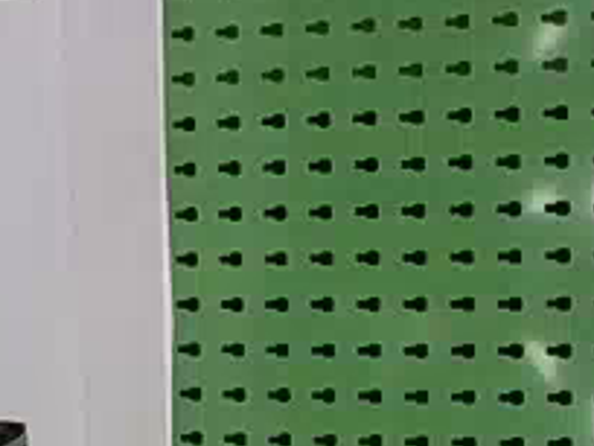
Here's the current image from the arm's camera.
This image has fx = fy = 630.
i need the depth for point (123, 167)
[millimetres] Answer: Point (123, 167) sits about 697 millimetres away.
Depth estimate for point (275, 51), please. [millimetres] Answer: Looks like 707 millimetres.
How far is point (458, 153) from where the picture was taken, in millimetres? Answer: Estimated at 679 millimetres.
